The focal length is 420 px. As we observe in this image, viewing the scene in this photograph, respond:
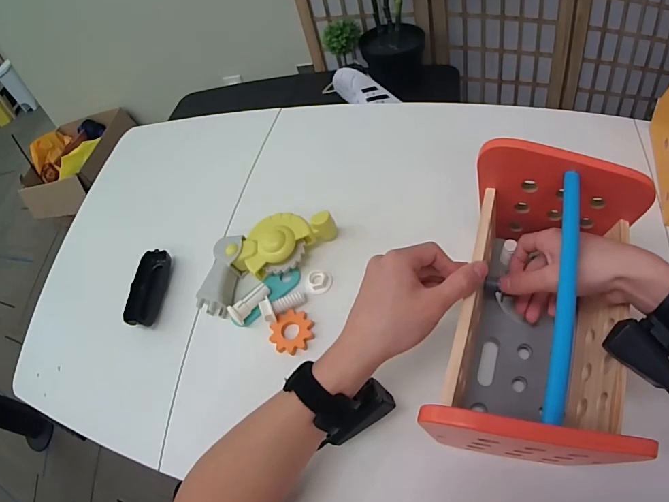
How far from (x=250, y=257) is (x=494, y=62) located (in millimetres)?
1032

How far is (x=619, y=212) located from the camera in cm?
33.9

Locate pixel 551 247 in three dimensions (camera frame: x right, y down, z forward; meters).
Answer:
(0.189, -0.004, 0.332)

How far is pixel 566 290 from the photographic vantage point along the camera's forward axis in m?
0.273

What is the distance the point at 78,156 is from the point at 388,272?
5.999 feet

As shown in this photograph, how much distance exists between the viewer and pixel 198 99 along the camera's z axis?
1.453 meters

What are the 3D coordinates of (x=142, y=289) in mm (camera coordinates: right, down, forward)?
(-282, 53, 563)

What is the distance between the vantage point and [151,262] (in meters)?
0.589

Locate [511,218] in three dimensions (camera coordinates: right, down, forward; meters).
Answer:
(0.184, -0.036, 0.408)

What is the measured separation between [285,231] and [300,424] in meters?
0.259

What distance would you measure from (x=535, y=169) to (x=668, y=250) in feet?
0.827

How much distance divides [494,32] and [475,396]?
108.2cm

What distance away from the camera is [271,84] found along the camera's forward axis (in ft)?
4.874

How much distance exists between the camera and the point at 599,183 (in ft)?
1.072

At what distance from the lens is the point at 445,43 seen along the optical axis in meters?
1.127

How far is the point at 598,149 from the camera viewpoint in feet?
1.711

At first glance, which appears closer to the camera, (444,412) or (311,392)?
(444,412)

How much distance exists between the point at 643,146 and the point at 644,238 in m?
0.174

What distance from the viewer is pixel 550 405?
23.6 centimetres
